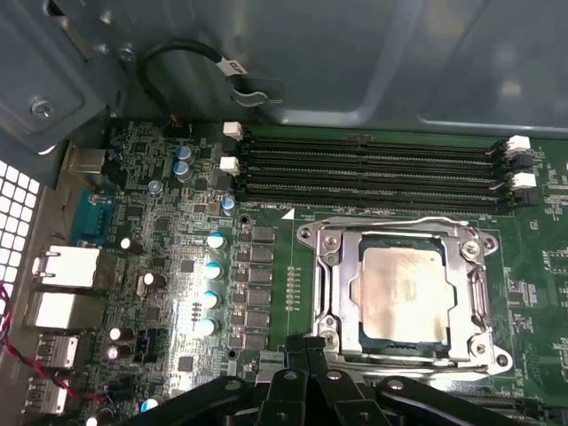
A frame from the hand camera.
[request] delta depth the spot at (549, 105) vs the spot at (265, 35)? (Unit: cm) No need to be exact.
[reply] 3 centimetres.
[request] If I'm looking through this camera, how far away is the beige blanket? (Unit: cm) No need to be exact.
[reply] I can't tell, because I don't see any beige blanket.
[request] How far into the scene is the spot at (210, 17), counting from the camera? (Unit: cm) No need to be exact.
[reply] 14 centimetres.
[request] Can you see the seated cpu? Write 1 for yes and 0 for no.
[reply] 1
